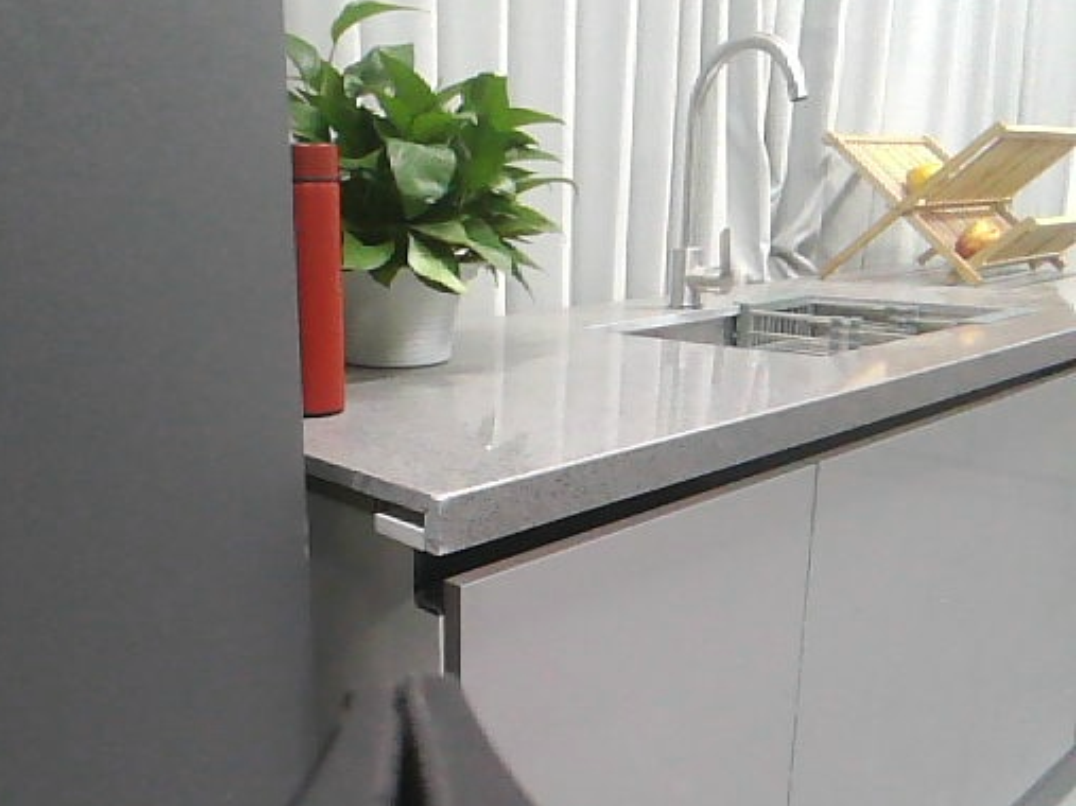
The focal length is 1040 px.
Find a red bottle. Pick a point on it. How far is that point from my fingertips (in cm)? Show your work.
Where the fingertips would meet: at (411, 745), depth ≈ 11.7 cm
Red bottle: at (315, 158), depth ≈ 88.1 cm
Ahead = object depth - fingertip depth = 88.1 - 11.7 = 76.4 cm
Right of the fingertips ≈ -7.7 cm
Down from the fingertips ≈ -29.1 cm
Total distance = sqrt(ahead^2 + right^2 + down^2) = sqrt(76.4^2 + (-7.7)^2 + (-29.1)^2) = 82.1 cm
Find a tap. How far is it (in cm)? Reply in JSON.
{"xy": [720, 278], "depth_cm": 177.8}
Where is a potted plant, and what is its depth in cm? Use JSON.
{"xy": [436, 162], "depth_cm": 107.2}
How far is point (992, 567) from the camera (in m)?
1.40
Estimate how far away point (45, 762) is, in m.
0.49
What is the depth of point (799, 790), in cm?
115.0
